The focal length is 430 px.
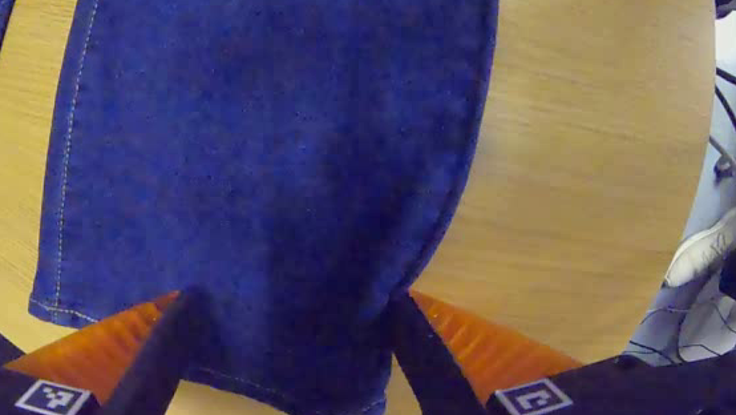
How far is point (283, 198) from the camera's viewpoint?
0.15 metres

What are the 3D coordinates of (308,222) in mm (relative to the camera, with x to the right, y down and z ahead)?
(-21, 6, 151)

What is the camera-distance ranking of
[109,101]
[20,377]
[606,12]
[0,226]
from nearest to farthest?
1. [20,377]
2. [606,12]
3. [109,101]
4. [0,226]

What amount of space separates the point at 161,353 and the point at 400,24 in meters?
0.14

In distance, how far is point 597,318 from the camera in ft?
0.49

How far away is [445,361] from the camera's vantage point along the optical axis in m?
0.11

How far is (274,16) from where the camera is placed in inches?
5.46

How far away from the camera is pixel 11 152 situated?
0.586 feet

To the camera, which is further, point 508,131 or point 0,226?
point 0,226

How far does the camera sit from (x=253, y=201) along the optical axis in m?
0.15

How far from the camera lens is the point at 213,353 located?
0.17 metres

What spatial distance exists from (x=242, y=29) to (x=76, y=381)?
144 mm

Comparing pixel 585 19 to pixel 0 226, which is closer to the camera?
pixel 585 19

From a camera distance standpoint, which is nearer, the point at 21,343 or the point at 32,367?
the point at 32,367

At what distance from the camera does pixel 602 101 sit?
0.436ft

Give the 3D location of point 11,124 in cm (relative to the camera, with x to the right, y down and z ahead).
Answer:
(-20.1, -4.1, 17.5)

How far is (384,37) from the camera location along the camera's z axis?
5.33 inches

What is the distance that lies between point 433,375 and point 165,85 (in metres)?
0.15

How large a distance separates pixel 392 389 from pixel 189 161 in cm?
13.3

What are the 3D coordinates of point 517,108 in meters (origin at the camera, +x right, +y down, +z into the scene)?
(0.053, -0.036, 0.137)

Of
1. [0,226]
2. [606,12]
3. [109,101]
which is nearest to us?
[606,12]

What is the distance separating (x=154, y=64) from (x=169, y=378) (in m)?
0.14

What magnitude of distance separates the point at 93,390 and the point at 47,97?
0.589ft
